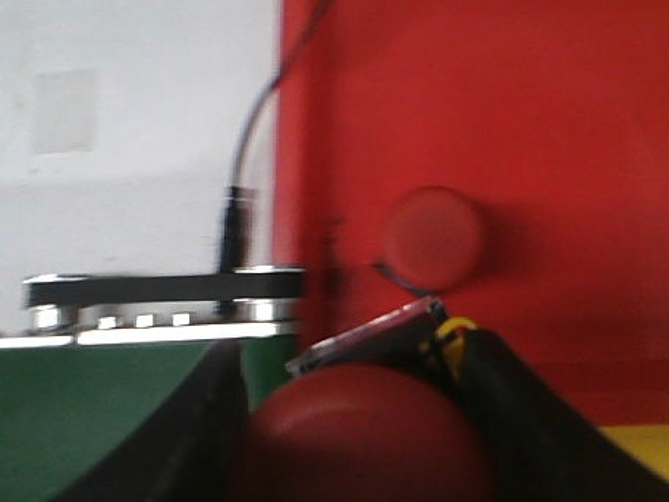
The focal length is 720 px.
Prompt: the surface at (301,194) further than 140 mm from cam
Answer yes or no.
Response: Yes.

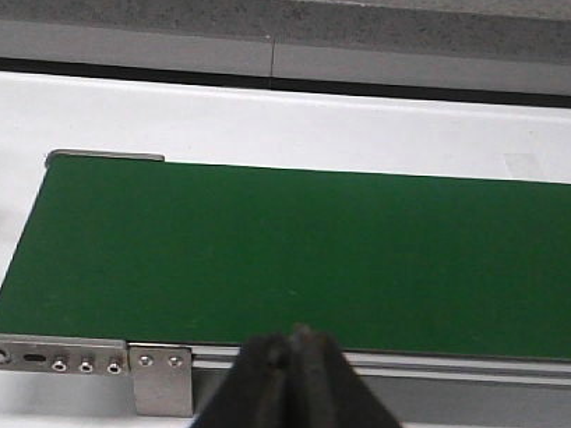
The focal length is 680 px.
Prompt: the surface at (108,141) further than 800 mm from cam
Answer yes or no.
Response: No.

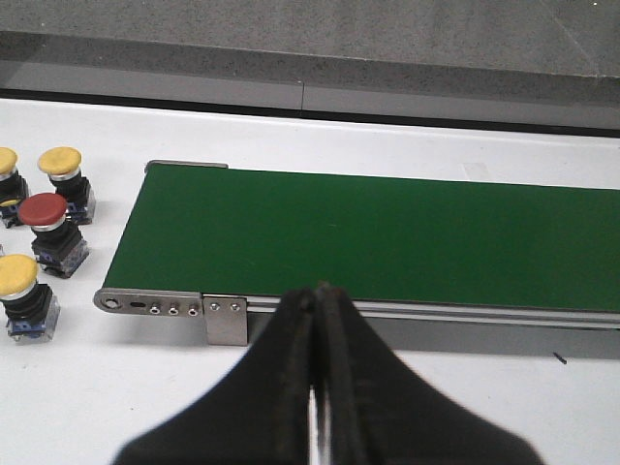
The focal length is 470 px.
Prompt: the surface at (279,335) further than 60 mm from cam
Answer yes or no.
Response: Yes.

